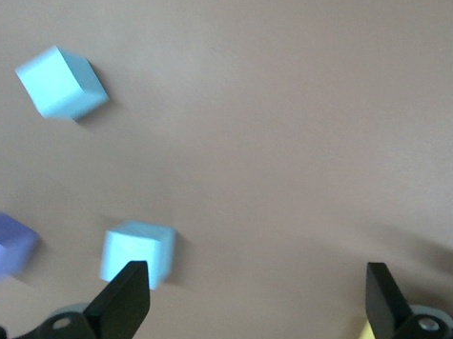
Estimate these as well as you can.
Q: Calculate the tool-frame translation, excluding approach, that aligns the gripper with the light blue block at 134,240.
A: 16.2 cm to the left, 7.5 cm down
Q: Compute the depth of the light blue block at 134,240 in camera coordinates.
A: 43.5 cm
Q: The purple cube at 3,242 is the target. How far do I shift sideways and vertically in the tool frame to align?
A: 33.2 cm to the left, 8.4 cm down
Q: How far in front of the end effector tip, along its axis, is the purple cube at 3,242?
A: 28.0 cm
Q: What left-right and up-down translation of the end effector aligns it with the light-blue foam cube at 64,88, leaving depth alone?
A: 24.7 cm to the left, 10.4 cm up
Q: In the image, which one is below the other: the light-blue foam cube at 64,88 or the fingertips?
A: the fingertips
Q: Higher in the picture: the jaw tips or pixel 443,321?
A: the jaw tips
